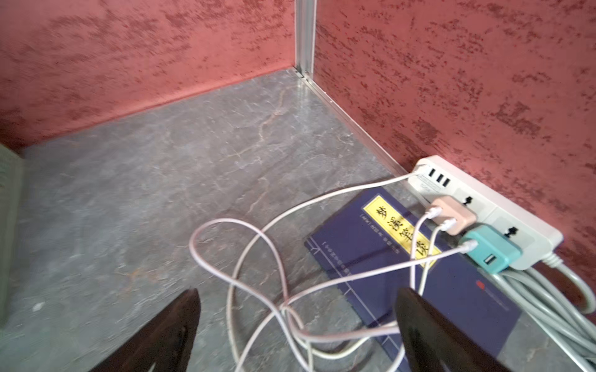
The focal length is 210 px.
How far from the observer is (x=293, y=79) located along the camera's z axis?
46.8 cm

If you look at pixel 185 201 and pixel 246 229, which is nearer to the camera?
pixel 246 229

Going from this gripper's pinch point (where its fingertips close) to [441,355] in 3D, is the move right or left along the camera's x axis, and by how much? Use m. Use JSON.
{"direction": "right", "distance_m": 0.045}

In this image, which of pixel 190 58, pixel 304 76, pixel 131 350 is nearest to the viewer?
pixel 131 350

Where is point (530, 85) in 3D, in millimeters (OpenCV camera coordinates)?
(234, -90, 206)

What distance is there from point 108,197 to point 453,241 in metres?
0.47

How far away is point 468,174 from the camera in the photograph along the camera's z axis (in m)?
0.29

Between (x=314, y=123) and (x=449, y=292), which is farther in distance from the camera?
(x=314, y=123)

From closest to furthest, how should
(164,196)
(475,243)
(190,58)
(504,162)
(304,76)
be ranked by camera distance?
1. (475,243)
2. (504,162)
3. (164,196)
4. (190,58)
5. (304,76)

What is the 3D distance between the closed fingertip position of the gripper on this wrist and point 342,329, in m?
0.15

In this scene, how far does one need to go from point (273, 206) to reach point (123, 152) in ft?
0.91

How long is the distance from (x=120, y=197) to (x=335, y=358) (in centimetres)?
33.6

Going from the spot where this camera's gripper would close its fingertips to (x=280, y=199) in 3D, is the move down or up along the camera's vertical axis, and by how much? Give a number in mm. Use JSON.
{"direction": "up", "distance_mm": 29}

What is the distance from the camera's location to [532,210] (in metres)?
0.24

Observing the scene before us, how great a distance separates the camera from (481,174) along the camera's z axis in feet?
0.91

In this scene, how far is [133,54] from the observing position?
36.8 cm

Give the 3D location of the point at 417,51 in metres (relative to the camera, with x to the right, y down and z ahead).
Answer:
(0.172, -0.171, 0.291)

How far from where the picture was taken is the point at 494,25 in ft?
0.70

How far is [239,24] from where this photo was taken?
1.384ft

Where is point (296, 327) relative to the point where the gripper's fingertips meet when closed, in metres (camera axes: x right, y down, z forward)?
(0.001, 0.083, 0.112)

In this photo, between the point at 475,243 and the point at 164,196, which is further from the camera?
the point at 164,196

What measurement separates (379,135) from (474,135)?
16.2 cm

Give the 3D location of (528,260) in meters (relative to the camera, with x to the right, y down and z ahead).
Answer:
(0.255, 0.079, 0.226)

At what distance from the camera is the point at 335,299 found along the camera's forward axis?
22.4 cm

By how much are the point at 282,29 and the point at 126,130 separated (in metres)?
0.37

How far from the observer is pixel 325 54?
0.47 meters

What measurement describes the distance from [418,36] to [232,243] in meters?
0.35
